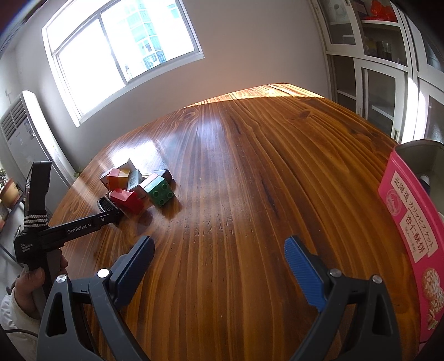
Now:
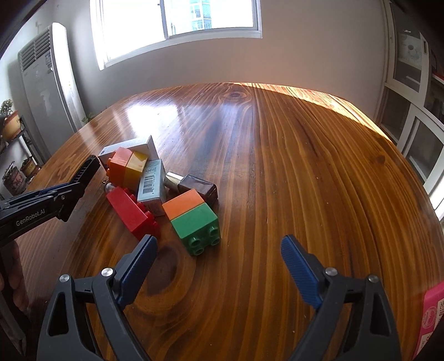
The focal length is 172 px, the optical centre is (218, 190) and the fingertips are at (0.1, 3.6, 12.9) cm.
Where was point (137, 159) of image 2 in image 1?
[124, 173]
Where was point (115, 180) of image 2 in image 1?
[113, 188]
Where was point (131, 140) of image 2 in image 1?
[118, 165]
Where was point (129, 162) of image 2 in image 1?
[119, 174]
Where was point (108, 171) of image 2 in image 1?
[108, 184]
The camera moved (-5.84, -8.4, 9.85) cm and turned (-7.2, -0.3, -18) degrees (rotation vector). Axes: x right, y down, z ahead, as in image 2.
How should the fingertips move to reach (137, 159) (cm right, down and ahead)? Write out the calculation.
In image 1: (124, 173)
Lens distortion: too large to triangulate
Depth by eye ~ 17.5 cm
Right of the camera ~ -9.0 cm
Down from the camera ~ -3.4 cm
From the fingertips = (right, down, depth) - fingertips = (-9.0, -3.4, 17.5) - (0.1, 3.6, 12.9) = (-9.1, -7.0, 4.6) cm
Between the fingers? no
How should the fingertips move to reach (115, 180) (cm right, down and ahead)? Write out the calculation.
In image 1: (113, 188)
Lens distortion: too large to triangulate
Depth by eye ~ 16.9 cm
Right of the camera ~ -11.7 cm
Down from the camera ~ -1.0 cm
From the fingertips = (right, down, depth) - fingertips = (-11.7, -1.0, 16.9) - (0.1, 3.6, 12.9) = (-11.8, -4.6, 4.0) cm
Between the fingers? no
